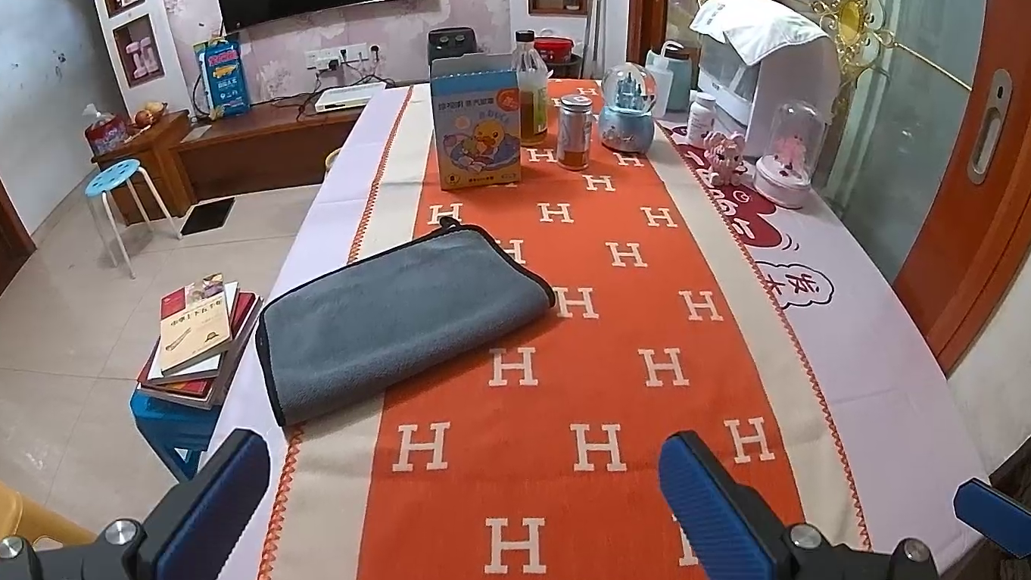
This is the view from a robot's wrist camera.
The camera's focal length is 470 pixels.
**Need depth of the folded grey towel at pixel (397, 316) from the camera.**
The folded grey towel at pixel (397, 316) sits about 47.7 cm away.

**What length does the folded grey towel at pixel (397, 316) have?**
29.6 cm, roughly.

